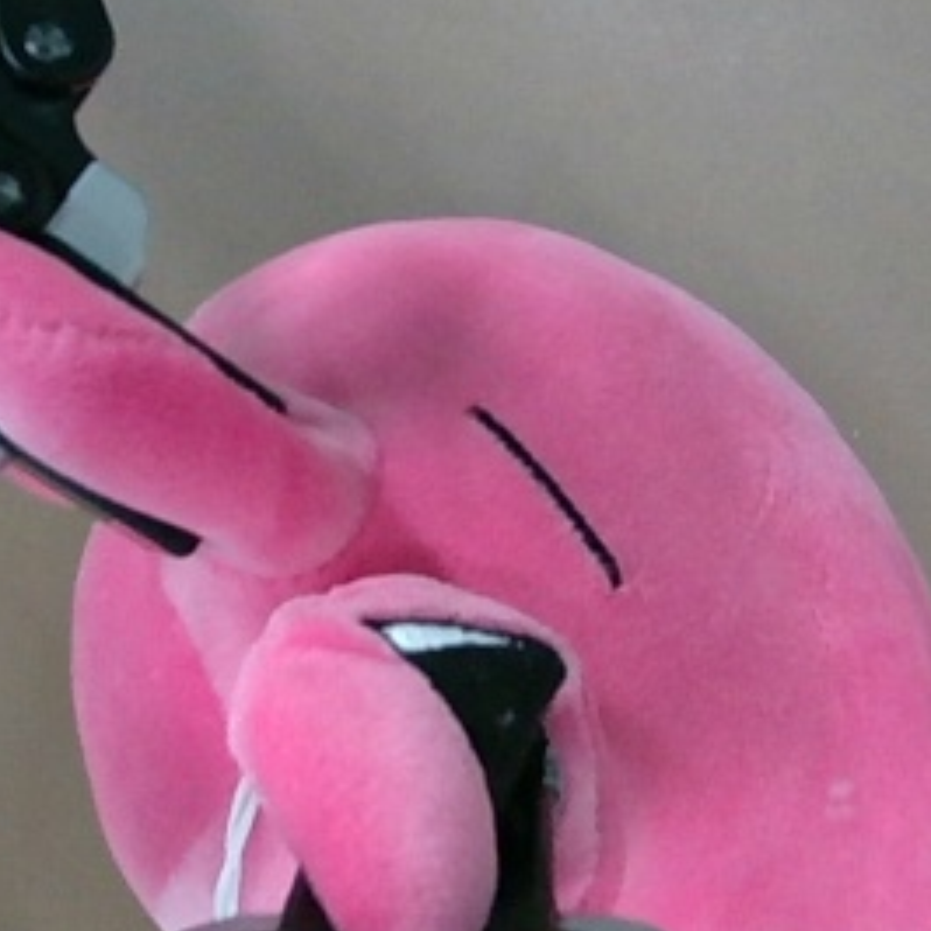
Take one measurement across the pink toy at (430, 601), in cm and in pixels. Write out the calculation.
Actual size ≈ 13.1 cm
Edges: (90, 756), (826, 421)
Apparent size = √((826 − 90)² + (756 − 421)²) = 809 px
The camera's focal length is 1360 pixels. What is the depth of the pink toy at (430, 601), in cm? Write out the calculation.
Distance from the camera = focal length × actual size ÷ apparent size = 1360 × 13.1 ÷ 809 = 22.0 cm
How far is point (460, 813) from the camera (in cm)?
13.4
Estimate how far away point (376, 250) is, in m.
0.213
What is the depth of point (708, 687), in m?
0.191
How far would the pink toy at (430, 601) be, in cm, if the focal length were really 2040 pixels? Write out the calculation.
Distance from the camera = focal length × actual size ÷ apparent size = 2040 × 13.1 ÷ 809 = 33.0 cm
